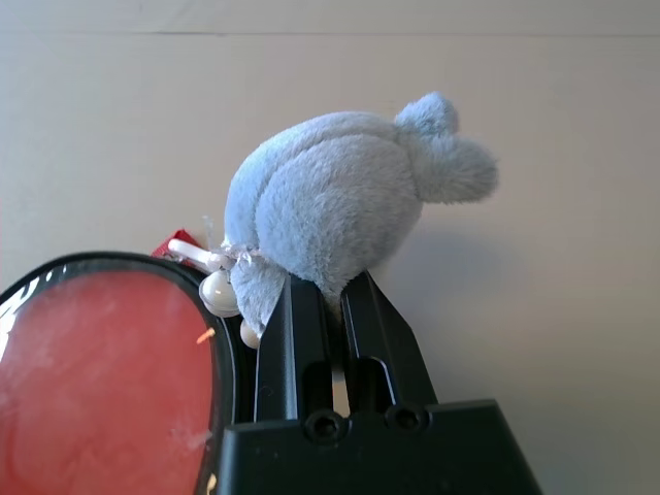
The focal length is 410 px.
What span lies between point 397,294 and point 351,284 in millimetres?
104

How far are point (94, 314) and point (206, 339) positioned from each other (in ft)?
0.214

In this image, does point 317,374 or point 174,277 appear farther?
point 174,277

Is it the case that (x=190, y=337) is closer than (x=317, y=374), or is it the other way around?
(x=317, y=374)

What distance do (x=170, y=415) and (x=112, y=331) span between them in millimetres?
55

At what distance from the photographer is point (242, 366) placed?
185mm

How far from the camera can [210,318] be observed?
0.651ft

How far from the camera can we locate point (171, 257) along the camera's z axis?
0.234 metres

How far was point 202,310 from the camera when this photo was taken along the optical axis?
0.660 feet

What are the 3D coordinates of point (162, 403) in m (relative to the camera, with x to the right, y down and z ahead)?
(-0.072, 0.069, 0.180)

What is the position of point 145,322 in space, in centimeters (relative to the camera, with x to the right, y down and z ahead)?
(-8.9, 3.7, 20.2)

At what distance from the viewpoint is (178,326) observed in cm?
19.8

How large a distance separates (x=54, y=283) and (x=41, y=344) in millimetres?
36

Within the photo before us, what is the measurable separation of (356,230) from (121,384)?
142 millimetres

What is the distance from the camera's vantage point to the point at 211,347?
7.52 inches

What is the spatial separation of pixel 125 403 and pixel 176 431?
0.029 meters

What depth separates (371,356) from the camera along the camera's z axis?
89 millimetres

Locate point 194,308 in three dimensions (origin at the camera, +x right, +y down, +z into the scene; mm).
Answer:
(-65, 30, 203)

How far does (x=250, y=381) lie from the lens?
0.187m

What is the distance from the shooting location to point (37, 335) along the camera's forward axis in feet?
0.675
